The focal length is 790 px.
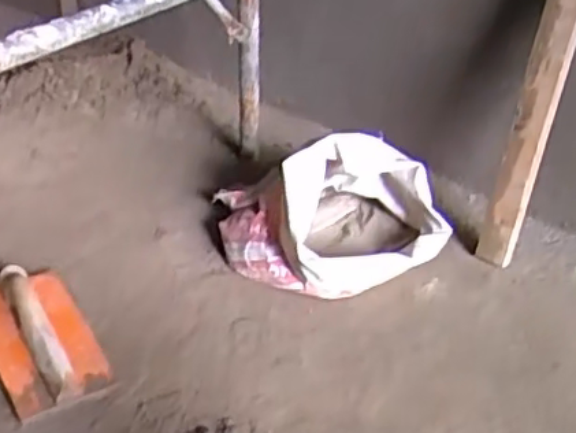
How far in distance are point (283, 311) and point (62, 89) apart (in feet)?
3.084

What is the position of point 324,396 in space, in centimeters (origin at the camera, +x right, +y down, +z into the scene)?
(5.9, 28.6, 124.7)

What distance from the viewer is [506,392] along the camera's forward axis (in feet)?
4.102

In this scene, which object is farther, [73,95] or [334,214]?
[73,95]

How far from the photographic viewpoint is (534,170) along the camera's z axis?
1.441m

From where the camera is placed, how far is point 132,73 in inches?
81.53

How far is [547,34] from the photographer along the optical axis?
130.0cm

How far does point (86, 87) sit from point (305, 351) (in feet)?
3.316

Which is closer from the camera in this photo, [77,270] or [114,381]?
[114,381]

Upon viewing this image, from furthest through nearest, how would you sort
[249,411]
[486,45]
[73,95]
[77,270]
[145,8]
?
[73,95]
[486,45]
[77,270]
[145,8]
[249,411]

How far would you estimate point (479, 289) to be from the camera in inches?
58.16

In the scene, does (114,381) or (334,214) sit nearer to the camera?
(114,381)

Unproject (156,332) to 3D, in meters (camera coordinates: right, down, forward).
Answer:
(-0.224, 0.197, 1.354)

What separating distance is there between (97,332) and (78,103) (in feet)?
2.561

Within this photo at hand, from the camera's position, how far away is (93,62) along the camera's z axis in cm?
211.3

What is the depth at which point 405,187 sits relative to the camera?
1.496m

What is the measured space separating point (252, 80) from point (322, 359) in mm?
630

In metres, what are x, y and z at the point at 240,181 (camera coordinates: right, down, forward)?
(-0.102, -0.075, 1.691)

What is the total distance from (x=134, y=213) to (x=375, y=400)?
682mm

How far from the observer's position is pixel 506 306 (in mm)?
1437

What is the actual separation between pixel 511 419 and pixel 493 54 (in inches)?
35.33

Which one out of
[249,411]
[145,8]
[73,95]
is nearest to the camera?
[249,411]

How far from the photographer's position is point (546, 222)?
5.232 ft
